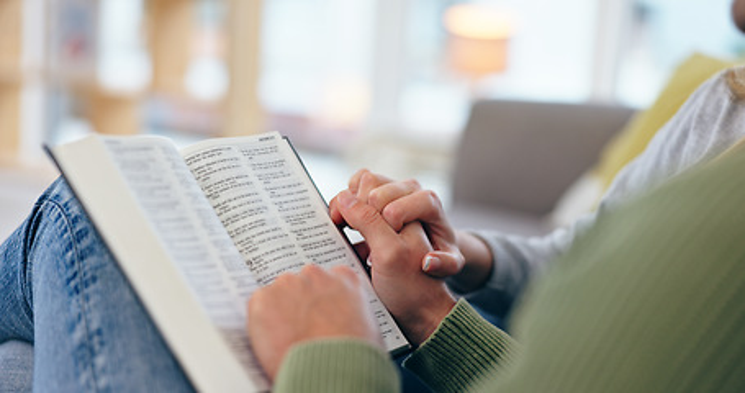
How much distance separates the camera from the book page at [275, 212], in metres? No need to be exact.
Roughly 1.19 metres.
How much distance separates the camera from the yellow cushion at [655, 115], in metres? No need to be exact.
Roughly 1.82 metres.
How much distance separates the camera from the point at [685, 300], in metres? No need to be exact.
Roughly 0.90 metres.
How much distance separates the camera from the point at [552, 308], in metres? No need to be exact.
Roughly 0.90 metres.
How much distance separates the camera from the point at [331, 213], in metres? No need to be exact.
Roughly 1.24 metres.
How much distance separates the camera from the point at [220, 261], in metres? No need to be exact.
Roughly 1.09 metres.
